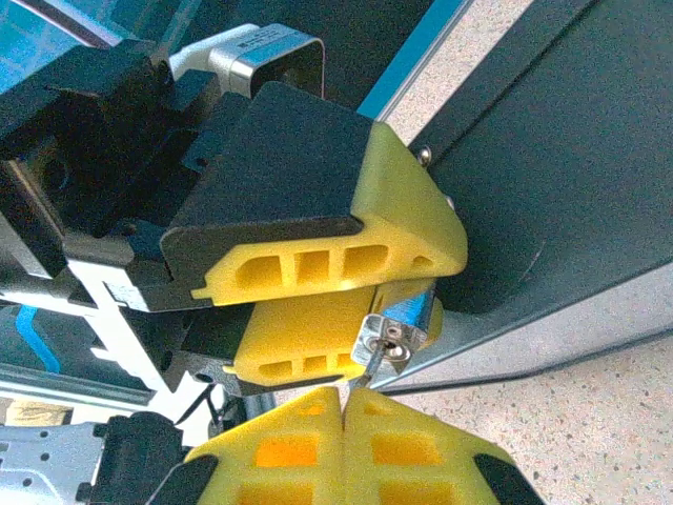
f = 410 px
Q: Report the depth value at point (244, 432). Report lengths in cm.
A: In camera coordinates, point (244, 432) has a depth of 7.0 cm.
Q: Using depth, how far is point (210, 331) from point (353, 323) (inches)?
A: A straight line from point (210, 331) to point (353, 323) would be 1.7 in long.
